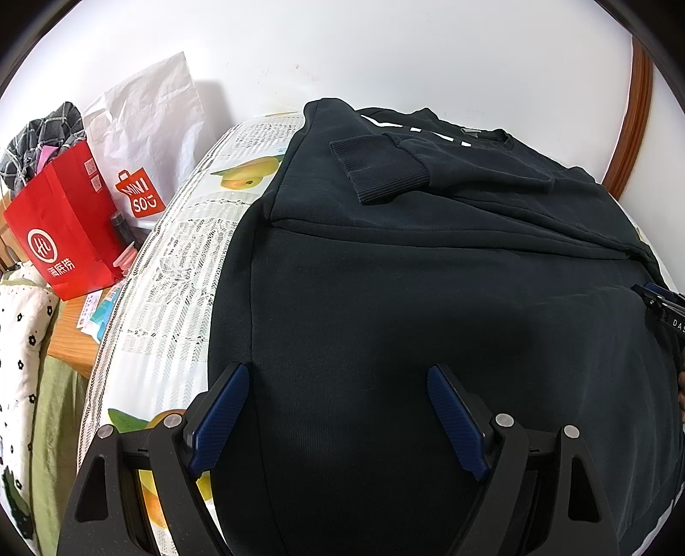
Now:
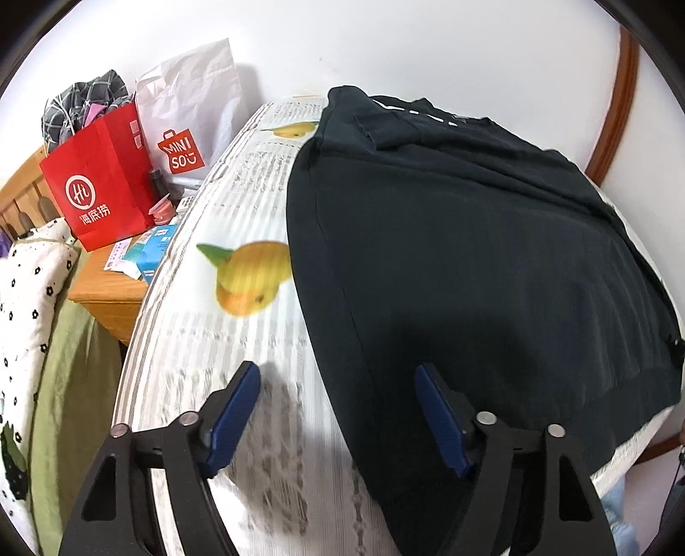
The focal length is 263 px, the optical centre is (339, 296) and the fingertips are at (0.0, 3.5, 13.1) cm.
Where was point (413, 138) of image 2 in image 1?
[417, 182]
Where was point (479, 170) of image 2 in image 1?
[511, 228]
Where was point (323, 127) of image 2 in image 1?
[284, 169]
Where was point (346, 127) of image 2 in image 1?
[319, 164]
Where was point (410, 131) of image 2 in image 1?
[412, 169]
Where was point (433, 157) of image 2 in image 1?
[445, 212]
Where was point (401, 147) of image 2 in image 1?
[398, 197]
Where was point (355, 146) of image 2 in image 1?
[324, 207]
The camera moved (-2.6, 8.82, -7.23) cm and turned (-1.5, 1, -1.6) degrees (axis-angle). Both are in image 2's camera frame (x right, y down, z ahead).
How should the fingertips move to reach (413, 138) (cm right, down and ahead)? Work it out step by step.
Match in image 1: (417, 182)
Lens distortion: too large to triangulate
Depth ≈ 24.6 cm
Right of the camera ≈ 8.2 cm
Down from the camera ≈ -17.5 cm
From the fingertips = (right, down, depth) - fingertips = (8.2, -17.5, 24.6) - (0.0, 3.5, 13.1) = (8.2, -21.0, 11.5) cm
Between the fingers? no
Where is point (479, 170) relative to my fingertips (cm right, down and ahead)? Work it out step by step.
Match in image 1: (511, 228)
Lens distortion: too large to triangulate
Depth ≈ 23.7 cm
Right of the camera ≈ 15.5 cm
Down from the camera ≈ -13.9 cm
From the fingertips = (right, down, depth) - fingertips = (15.5, -13.9, 23.7) - (0.0, 3.5, 13.1) = (15.5, -17.4, 10.6) cm
Between the fingers? no
